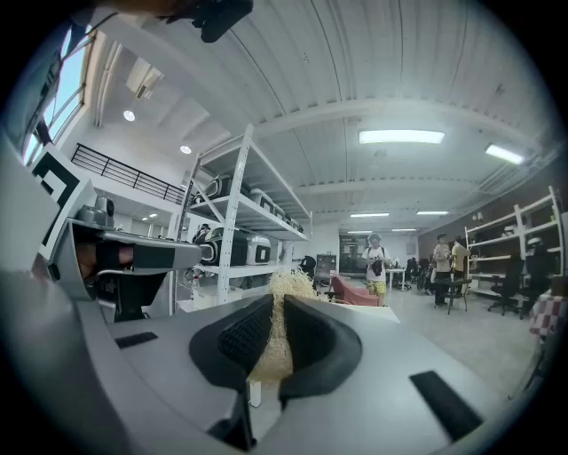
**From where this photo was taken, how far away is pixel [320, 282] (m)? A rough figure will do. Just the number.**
5.1

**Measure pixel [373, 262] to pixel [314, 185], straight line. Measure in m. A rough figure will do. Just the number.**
2.2

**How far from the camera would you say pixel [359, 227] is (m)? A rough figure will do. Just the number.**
5.3

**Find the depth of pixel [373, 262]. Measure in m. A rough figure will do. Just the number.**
2.1

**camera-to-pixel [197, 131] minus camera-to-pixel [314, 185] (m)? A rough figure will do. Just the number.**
-1.5

